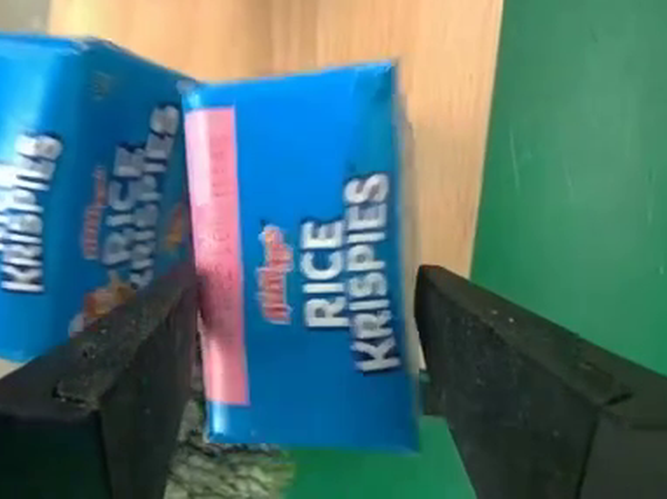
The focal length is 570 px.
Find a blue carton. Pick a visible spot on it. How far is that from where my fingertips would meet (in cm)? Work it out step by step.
Where the fingertips would meet: pixel (308, 289), depth ~ 11.0 cm
Blue carton: pixel (295, 138), depth ~ 9.7 cm
Forward = object depth - fingertip depth = 9.7 - 11.0 = -1.3 cm
Right of the fingertips ~ -0.3 cm
Down from the fingertips ~ -2.8 cm
Total distance = sqrt(forward**2 + right**2 + down**2) = sqrt((-1.3)**2 + (-0.3)**2 + (-2.8)**2) = 3.1 cm
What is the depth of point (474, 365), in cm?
8.1
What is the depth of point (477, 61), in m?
0.205
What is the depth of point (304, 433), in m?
0.098
